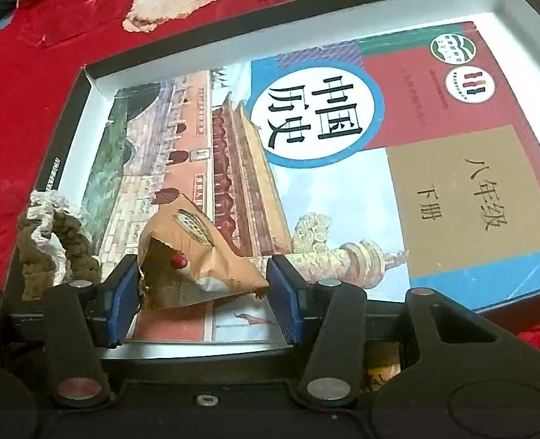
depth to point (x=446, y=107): 21 centimeters
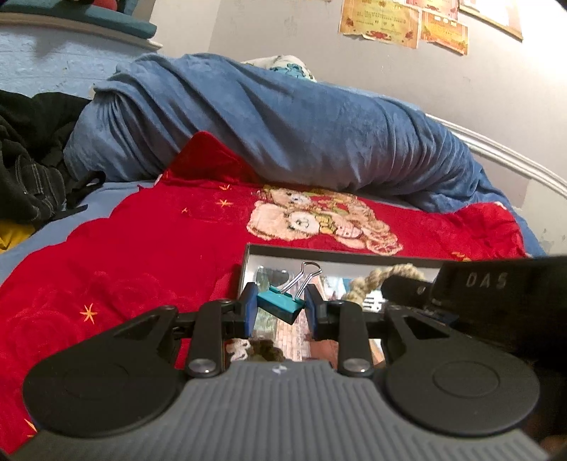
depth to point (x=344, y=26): 95 centimeters
